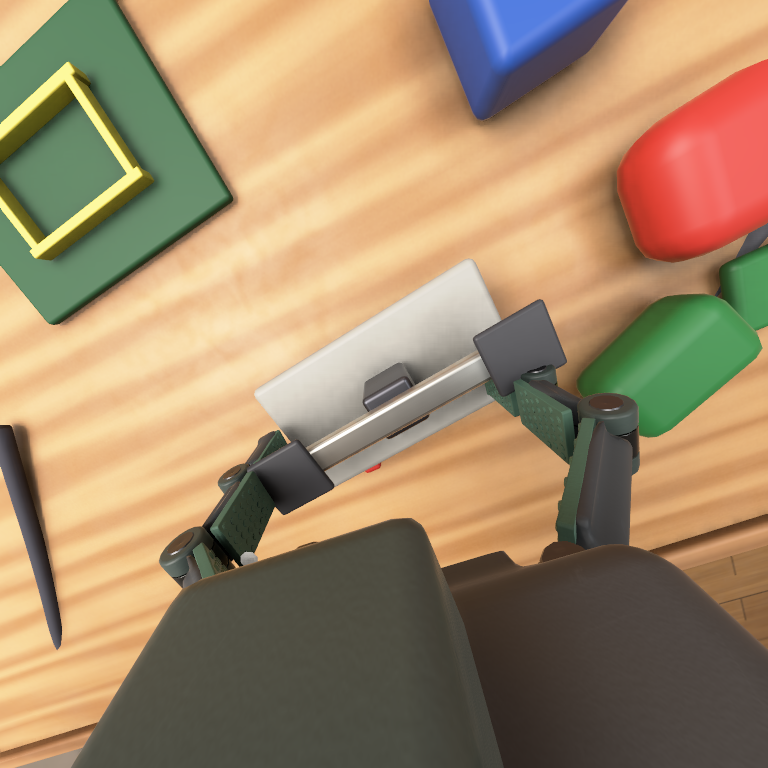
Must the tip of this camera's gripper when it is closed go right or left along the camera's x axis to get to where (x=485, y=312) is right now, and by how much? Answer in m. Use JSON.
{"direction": "right", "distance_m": 0.061}

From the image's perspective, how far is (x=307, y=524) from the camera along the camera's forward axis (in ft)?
0.875

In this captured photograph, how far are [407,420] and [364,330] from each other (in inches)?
2.46

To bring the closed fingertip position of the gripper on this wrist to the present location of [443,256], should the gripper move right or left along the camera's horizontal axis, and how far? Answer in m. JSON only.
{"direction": "right", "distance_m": 0.043}

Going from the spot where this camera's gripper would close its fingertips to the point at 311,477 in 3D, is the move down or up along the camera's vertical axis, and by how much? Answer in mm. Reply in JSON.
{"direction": "down", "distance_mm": 29}

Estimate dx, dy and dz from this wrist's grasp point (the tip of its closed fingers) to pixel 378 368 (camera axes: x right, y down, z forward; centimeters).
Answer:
(-0.3, -2.8, 0.4)

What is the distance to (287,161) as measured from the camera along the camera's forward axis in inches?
7.36

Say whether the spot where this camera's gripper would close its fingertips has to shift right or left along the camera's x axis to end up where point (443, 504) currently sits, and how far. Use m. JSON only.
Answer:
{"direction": "right", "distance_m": 0.055}

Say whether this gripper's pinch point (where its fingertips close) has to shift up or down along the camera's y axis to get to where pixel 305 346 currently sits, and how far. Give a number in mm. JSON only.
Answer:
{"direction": "up", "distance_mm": 48}

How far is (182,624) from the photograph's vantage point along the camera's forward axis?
28mm

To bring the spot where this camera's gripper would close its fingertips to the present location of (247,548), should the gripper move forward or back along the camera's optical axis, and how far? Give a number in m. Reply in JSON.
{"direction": "back", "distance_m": 0.053}

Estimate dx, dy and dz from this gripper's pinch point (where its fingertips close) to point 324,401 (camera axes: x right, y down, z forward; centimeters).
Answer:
(-3.8, -0.7, 0.9)

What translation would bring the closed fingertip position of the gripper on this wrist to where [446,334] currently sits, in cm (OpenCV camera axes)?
(3.9, -4.9, -0.2)

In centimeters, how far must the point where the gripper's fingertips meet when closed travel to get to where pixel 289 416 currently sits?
6.3

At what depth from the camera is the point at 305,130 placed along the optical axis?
0.596 ft

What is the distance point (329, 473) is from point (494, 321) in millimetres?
149

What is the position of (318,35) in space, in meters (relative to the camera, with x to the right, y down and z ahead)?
(-0.040, -0.211, 0.169)

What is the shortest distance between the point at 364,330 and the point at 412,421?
64mm

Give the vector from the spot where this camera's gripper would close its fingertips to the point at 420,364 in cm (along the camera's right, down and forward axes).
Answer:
(2.3, -3.1, 0.4)

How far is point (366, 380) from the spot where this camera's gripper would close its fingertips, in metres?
0.024
